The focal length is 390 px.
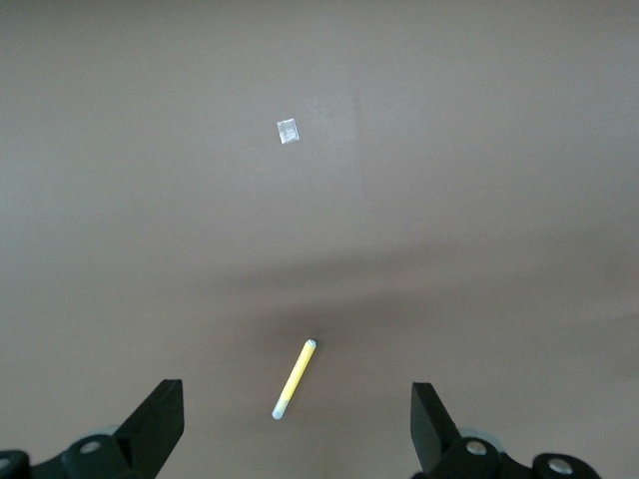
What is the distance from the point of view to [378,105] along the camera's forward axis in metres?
0.510

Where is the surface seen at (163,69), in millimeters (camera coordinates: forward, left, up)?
(506, 210, 230)

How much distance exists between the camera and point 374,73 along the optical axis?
1.652ft

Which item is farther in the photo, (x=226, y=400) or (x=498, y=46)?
(x=226, y=400)

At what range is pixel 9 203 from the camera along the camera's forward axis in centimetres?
53.7

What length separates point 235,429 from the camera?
0.587 metres

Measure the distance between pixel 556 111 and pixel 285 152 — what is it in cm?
36.4

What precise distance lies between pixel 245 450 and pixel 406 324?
0.317 m

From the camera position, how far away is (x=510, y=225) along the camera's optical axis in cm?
53.2

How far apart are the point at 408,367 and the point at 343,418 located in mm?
126

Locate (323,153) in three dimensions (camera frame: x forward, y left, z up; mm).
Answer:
(521, -2, 122)

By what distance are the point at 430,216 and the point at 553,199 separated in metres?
0.169

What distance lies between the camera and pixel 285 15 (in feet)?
1.618

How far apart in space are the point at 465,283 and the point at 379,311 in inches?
5.02

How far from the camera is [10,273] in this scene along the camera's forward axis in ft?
1.815

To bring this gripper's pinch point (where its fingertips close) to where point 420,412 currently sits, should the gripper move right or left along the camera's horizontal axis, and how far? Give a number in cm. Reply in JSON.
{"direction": "right", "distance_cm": 4.5}

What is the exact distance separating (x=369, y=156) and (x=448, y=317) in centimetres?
25.5

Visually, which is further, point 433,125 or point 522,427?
point 522,427

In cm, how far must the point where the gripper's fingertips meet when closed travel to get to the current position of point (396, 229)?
39.7

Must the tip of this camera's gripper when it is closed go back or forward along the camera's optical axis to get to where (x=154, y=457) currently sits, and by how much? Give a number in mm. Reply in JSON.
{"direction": "back", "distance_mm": 38}

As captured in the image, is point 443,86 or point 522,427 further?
point 522,427

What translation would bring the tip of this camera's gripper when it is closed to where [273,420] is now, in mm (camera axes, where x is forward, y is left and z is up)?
(420, 65, -206)

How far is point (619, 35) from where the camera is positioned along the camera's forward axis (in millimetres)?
491

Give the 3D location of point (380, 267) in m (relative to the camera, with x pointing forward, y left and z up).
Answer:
(0.544, -0.082, -0.034)

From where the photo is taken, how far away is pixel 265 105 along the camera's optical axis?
1.680ft
